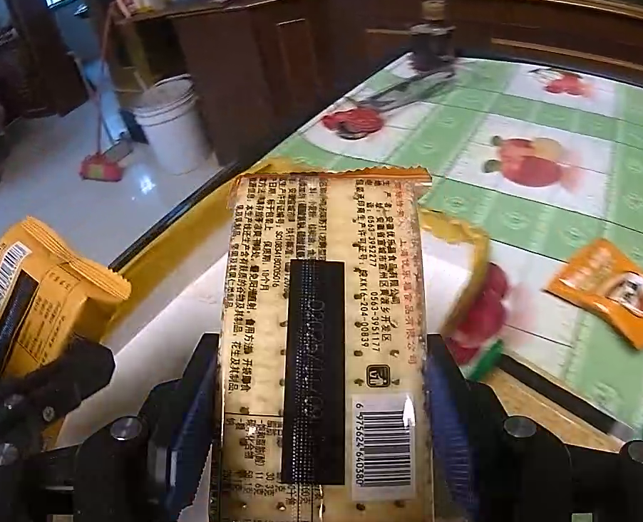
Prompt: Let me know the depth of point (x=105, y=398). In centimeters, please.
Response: 24.5 cm.

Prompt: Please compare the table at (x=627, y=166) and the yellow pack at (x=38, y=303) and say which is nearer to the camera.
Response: The yellow pack.

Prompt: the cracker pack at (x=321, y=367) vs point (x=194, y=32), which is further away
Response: Point (x=194, y=32).

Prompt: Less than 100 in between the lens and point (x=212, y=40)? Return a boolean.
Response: True

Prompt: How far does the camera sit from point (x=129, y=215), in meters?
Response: 1.761 m.

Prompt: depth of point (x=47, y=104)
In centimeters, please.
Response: 301.0 cm.

